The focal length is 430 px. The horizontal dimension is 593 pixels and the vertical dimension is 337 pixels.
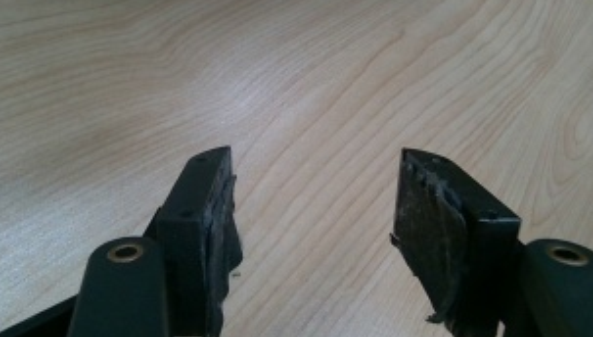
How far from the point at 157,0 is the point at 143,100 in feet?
0.159

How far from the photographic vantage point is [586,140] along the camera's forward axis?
0.307 metres

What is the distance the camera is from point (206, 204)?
0.253 ft

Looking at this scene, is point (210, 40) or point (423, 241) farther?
point (210, 40)

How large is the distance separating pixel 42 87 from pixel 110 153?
3.1cm

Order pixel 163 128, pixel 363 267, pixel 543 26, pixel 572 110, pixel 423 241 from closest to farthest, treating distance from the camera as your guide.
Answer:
1. pixel 423 241
2. pixel 163 128
3. pixel 363 267
4. pixel 572 110
5. pixel 543 26

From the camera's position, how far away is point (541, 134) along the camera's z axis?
280 millimetres

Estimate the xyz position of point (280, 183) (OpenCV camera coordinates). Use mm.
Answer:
(-6, 6, 167)

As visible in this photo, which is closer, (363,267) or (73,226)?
(73,226)

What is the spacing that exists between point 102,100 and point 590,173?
11.93 inches

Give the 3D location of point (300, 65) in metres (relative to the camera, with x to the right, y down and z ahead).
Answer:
(0.002, -0.047, 0.197)

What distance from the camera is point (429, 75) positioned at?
24.4 cm

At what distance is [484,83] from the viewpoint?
0.269 meters

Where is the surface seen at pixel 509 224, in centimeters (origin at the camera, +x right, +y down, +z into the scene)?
(3.5, 0.9, 7.2)

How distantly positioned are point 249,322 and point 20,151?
91 mm

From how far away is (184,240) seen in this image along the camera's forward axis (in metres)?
0.071

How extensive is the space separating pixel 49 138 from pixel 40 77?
22mm

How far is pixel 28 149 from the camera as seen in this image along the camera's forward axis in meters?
0.126

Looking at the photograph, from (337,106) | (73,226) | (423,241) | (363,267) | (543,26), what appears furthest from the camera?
(543,26)

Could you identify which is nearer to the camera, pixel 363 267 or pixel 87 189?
pixel 87 189

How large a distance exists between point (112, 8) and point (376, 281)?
0.149 metres

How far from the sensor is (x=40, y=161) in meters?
0.127

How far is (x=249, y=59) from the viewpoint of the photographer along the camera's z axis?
18.4 centimetres
